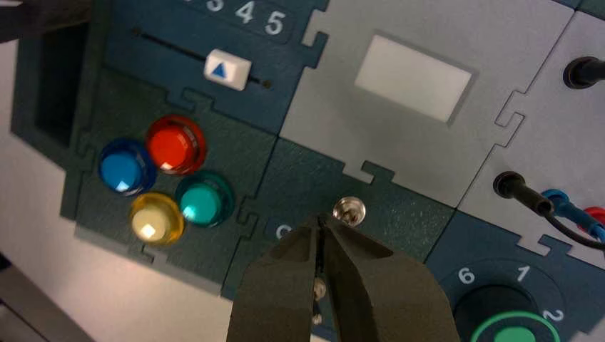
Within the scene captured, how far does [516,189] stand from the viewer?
0.455ft

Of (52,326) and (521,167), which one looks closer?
(521,167)

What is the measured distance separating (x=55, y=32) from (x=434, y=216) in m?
0.22

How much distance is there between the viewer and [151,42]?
0.15m

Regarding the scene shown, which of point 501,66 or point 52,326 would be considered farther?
point 52,326

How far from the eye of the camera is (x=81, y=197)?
0.18 metres

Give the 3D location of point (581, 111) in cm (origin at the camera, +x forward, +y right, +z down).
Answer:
(13.8, 12.9, -2.7)

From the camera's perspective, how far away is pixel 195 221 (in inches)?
6.54

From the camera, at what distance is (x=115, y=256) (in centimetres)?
19.1

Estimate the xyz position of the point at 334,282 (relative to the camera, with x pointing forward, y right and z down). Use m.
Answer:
(0.114, 0.013, 0.043)

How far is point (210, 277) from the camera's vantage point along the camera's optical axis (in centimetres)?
18.6

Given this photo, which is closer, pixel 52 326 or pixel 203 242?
pixel 203 242

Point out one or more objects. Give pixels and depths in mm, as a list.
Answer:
- silver toggle [349,209]: 163 mm

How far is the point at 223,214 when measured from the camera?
167 millimetres

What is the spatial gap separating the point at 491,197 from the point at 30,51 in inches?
9.90

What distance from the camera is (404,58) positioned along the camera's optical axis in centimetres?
14.2

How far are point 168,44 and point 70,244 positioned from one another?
144mm

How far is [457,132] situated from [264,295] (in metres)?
0.12
